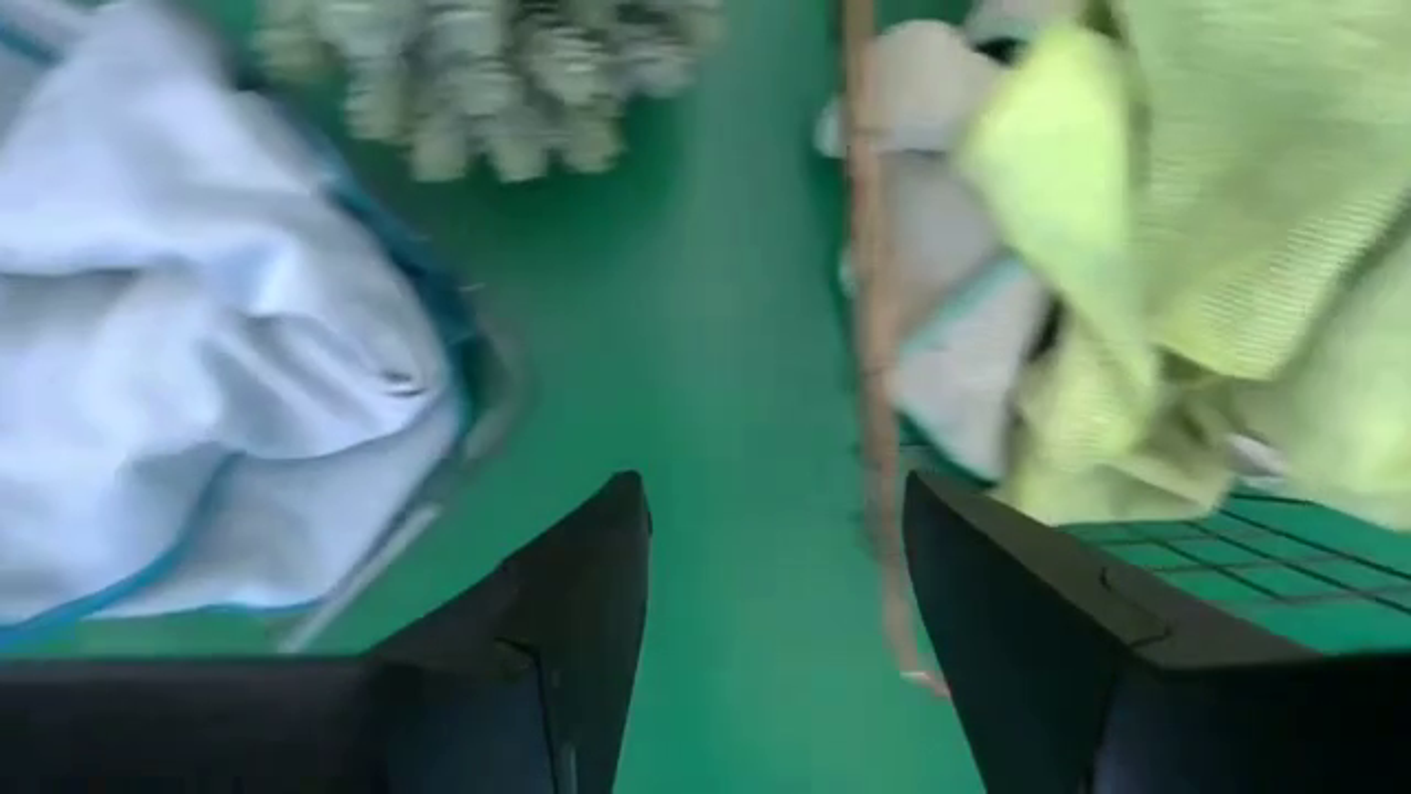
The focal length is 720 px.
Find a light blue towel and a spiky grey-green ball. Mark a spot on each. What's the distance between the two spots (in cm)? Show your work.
Light blue towel: pixel (177, 331), depth: about 20.6 cm
Spiky grey-green ball: pixel (475, 67), depth: about 18.9 cm
Gap across the image: about 11.5 cm
Depth gap = 20.6 - 18.9 = 1.7 cm
Straight-line distance = sqrt(gap across the image^2 + depth gap^2) = sqrt(11.5^2 + 1.7^2) = 11.6 cm
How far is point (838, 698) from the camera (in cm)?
29.9
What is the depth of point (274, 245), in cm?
19.3
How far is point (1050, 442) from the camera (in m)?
0.236
